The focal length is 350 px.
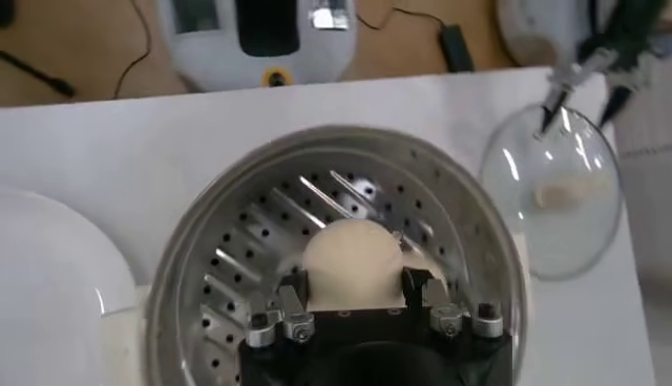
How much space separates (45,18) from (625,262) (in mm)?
1587

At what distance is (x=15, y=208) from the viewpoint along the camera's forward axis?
37.7cm

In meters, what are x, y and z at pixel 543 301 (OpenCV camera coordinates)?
(0.328, 0.164, 0.550)

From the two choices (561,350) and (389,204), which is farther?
(561,350)

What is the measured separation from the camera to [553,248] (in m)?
0.548

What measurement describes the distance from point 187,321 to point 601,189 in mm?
645

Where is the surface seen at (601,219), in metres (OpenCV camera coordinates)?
(0.438, 0.034, 0.573)

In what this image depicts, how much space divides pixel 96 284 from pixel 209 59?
0.705 meters

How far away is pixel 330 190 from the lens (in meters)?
0.331

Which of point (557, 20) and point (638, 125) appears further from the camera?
point (557, 20)

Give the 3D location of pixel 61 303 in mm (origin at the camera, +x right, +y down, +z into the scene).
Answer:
(-319, 120, 393)

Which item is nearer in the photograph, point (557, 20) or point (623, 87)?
point (623, 87)

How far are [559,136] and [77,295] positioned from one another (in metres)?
0.726

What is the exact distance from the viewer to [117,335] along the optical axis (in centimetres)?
24.4

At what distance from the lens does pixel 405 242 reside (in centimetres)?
34.9

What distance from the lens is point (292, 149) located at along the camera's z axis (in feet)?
0.892

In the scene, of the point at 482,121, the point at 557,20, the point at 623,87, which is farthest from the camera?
the point at 557,20

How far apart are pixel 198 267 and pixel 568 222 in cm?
55.8

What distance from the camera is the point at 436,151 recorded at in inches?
10.94

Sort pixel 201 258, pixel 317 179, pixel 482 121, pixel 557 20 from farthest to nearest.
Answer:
pixel 557 20 > pixel 482 121 > pixel 317 179 > pixel 201 258

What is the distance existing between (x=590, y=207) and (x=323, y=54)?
77.5cm

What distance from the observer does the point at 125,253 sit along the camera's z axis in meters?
0.416

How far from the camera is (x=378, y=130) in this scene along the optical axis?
26.8 centimetres
